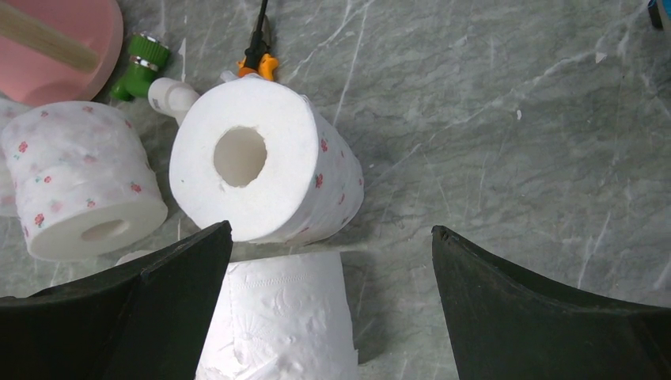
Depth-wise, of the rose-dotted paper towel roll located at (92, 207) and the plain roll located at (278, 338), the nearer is the plain roll.
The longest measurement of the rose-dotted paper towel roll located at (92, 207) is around 14.9 cm.
